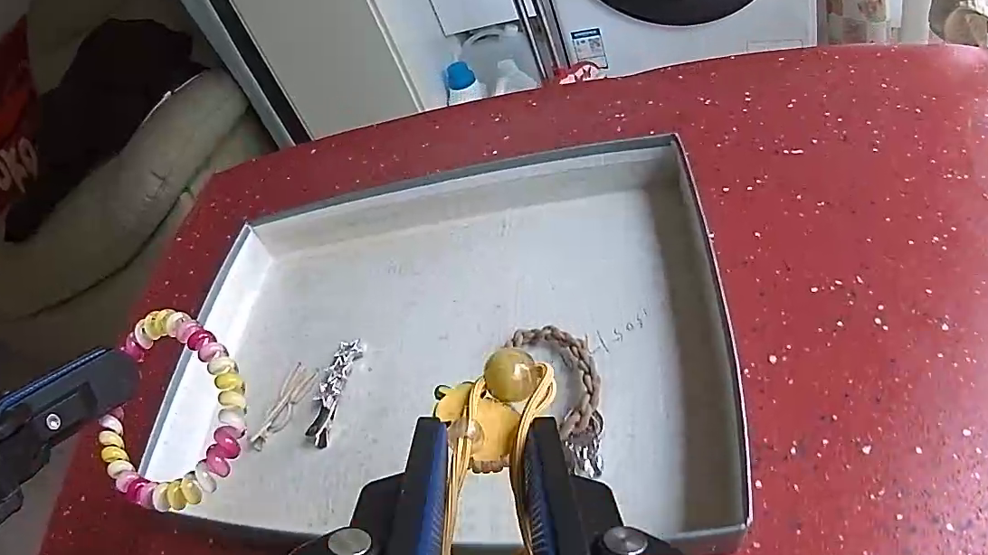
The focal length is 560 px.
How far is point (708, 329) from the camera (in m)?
0.231
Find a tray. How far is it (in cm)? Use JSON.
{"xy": [589, 240], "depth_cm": 29.7}
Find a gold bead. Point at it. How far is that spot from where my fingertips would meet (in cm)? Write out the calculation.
Where the fingertips would meet: pixel (486, 451), depth ~ 12.9 cm
Gold bead: pixel (508, 375), depth ~ 12.9 cm
Ahead = object depth - fingertip depth = 12.9 - 12.9 = 0.0 cm
Right of the fingertips ~ 0.5 cm
Down from the fingertips ~ -1.8 cm
Straight-line distance = sqrt(ahead**2 + right**2 + down**2) = sqrt(0.0**2 + 0.5**2 + (-1.8)**2) = 1.9 cm
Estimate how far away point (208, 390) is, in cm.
31.1
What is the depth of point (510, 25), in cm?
117.1
